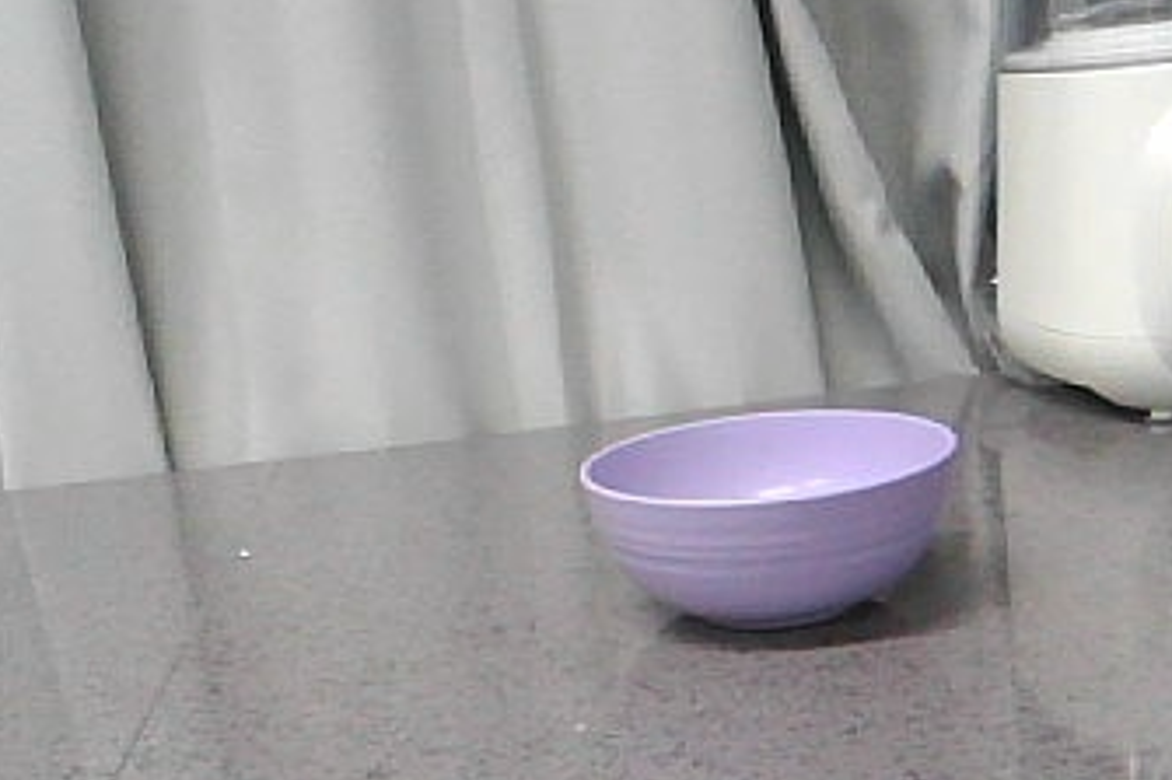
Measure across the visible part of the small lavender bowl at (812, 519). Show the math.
Physical size ~ 11.7 cm
Opposite edges: (592, 519), (935, 519)
Size in the image = 935 - 592 = 343 px
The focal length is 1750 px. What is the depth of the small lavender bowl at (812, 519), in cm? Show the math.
Distance from the camera = focal length * physical size / size in the image = 1750 * 11.7 / 343 = 59.7 cm
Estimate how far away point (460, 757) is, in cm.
54.8
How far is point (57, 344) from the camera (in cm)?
98.6
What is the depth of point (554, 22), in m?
0.967
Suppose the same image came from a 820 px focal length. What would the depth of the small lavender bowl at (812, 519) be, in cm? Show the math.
Distance from the camera = focal length * physical size / size in the image = 820 * 11.7 / 343 = 28.0 cm
